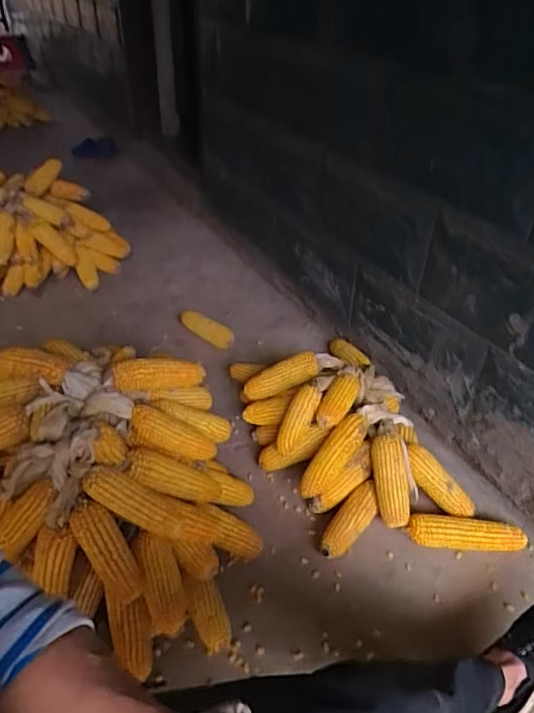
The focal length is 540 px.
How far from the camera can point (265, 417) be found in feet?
3.808

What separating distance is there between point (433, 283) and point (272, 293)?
2.355ft

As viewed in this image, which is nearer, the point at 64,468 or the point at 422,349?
the point at 64,468

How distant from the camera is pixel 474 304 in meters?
1.011

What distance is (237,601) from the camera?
3.025 feet

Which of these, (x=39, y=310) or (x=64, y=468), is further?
(x=39, y=310)

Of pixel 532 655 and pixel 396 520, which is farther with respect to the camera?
pixel 396 520

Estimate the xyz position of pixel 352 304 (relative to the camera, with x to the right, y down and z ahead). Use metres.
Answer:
(0.212, -0.128, 1.352)

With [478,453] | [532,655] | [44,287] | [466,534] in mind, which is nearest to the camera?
[532,655]

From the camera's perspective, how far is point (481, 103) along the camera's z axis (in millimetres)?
875

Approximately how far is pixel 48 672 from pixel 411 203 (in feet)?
3.491

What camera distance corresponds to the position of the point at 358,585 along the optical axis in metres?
0.948

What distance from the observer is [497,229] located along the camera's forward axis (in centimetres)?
93.7

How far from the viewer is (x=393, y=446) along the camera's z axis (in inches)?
39.97

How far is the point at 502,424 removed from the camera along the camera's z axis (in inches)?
39.90

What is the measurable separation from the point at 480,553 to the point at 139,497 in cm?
61.8

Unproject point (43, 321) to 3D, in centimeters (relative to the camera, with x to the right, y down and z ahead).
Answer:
(-66.6, -10.4, 162.3)

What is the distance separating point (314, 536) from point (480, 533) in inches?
11.78

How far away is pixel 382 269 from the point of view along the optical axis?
123.0 centimetres

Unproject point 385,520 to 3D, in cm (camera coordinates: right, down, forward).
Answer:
(22.0, 30.4, 100.9)

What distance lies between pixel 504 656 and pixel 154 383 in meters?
0.665

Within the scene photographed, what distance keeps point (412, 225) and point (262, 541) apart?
71.4 centimetres

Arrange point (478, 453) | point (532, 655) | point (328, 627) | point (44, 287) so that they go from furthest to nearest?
point (44, 287)
point (478, 453)
point (328, 627)
point (532, 655)
